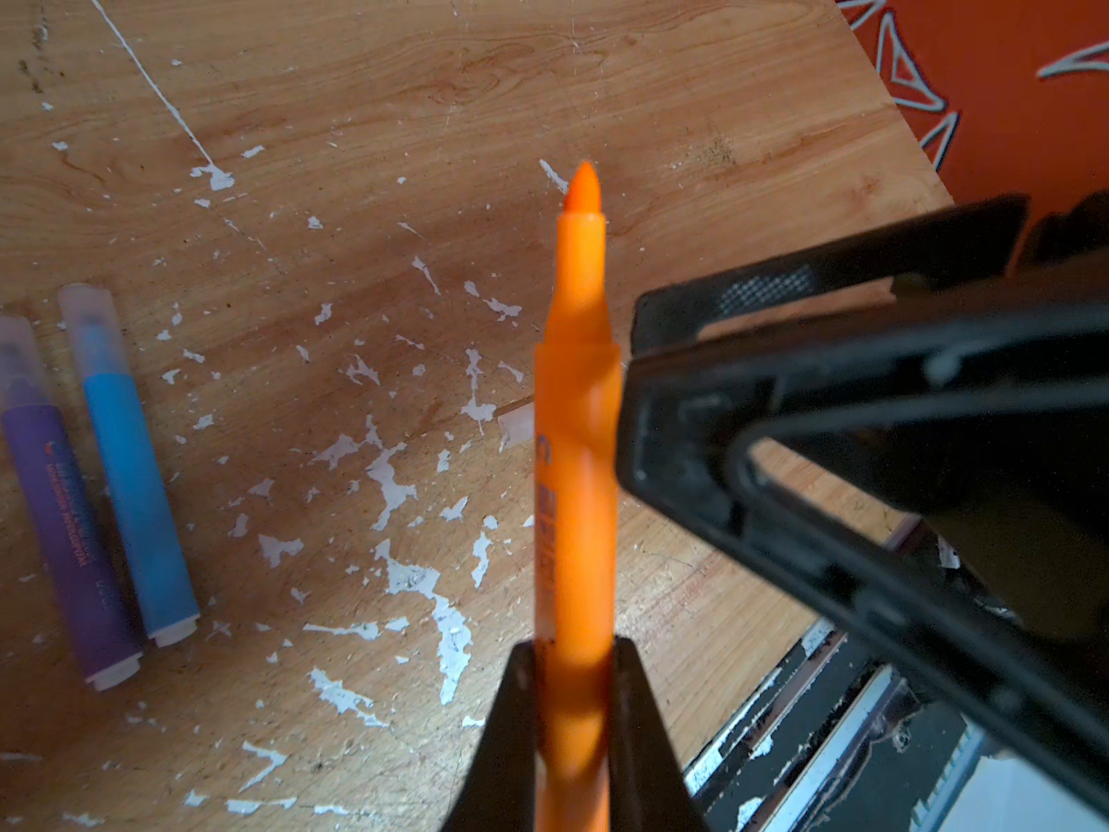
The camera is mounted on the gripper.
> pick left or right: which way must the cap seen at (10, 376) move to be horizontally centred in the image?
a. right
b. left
a.
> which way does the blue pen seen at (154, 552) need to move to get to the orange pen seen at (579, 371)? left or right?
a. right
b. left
a.
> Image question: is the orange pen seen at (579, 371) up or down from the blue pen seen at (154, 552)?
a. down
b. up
b.
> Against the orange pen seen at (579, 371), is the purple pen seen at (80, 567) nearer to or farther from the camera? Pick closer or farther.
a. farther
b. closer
a.
